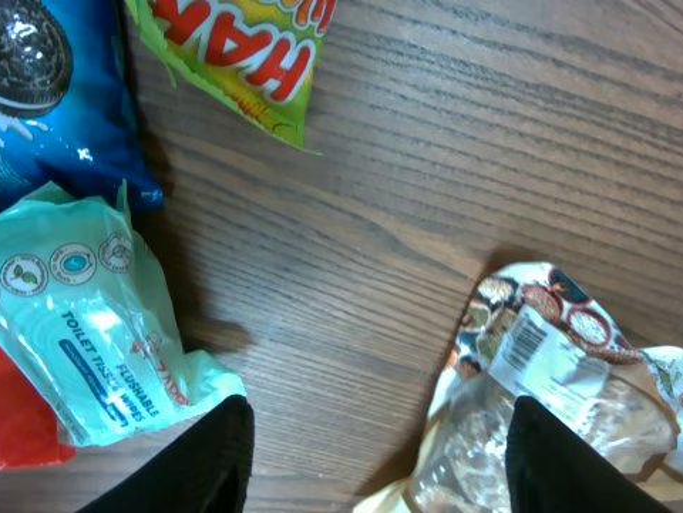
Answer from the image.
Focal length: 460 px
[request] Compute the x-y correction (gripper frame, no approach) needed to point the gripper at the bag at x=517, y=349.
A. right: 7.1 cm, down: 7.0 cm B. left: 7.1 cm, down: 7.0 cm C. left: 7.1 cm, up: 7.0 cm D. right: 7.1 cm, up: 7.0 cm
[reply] A
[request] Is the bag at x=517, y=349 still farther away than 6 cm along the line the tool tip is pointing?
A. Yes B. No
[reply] A
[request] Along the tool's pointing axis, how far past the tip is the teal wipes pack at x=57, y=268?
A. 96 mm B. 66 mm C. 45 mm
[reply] B
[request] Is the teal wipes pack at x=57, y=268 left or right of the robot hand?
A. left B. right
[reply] A
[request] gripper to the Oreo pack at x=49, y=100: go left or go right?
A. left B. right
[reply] A
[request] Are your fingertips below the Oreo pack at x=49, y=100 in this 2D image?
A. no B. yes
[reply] B
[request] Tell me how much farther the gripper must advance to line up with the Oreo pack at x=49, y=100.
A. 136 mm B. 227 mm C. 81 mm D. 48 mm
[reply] C
